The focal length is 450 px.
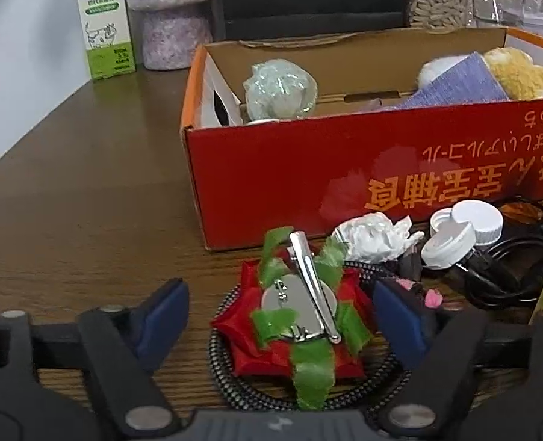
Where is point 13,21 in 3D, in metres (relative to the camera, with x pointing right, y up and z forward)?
(-0.488, 0.359, 0.680)

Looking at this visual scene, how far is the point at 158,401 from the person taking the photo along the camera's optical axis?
2.63 inches

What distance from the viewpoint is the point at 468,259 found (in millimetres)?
199

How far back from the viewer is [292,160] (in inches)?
8.49

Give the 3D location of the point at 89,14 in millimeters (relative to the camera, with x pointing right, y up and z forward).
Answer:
(-277, 305, 587)

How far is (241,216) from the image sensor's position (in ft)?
0.760

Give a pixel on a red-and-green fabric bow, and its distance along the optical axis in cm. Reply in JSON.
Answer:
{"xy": [295, 330], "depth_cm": 15.5}

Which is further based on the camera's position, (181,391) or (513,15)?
(513,15)

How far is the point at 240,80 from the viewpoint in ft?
1.371

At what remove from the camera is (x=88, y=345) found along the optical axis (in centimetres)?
8.4

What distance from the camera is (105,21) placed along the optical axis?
600mm

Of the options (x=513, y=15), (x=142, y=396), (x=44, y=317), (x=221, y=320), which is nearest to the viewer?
(x=142, y=396)

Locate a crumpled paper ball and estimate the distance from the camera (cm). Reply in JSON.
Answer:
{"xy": [373, 237], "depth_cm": 21.5}

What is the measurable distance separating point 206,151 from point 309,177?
0.053 metres

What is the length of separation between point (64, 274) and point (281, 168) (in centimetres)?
14.1

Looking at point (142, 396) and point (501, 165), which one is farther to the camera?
point (501, 165)

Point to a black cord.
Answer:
(505, 273)

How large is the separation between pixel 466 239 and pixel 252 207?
10.8cm

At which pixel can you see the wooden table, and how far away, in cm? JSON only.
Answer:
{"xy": [57, 207], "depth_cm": 31.0}

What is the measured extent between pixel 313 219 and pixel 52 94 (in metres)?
0.722

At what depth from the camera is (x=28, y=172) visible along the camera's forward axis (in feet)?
1.199
